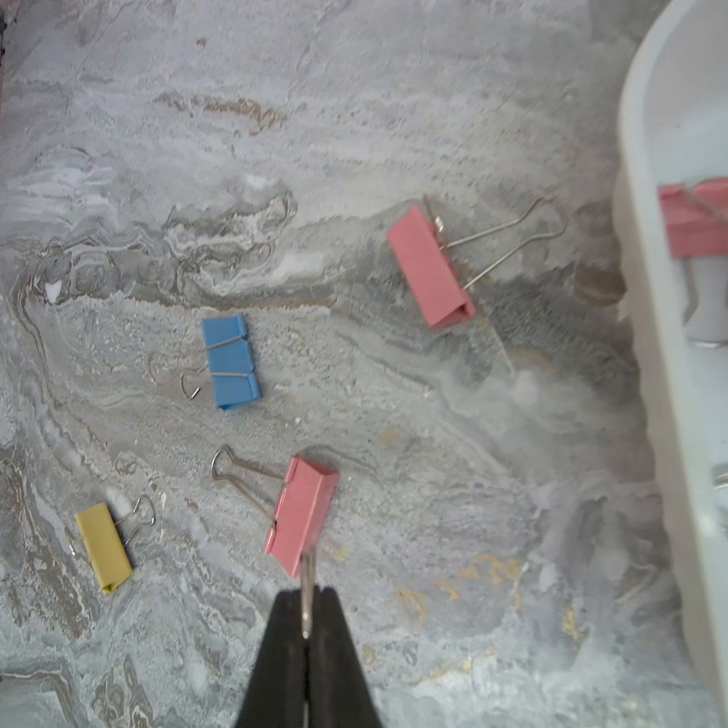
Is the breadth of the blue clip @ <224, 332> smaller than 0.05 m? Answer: yes
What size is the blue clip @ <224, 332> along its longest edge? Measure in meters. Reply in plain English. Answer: The longest measurement of the blue clip @ <224, 332> is around 0.050 m.
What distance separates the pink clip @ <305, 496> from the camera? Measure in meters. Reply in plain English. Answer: The pink clip @ <305, 496> lies at roughly 0.204 m from the camera.
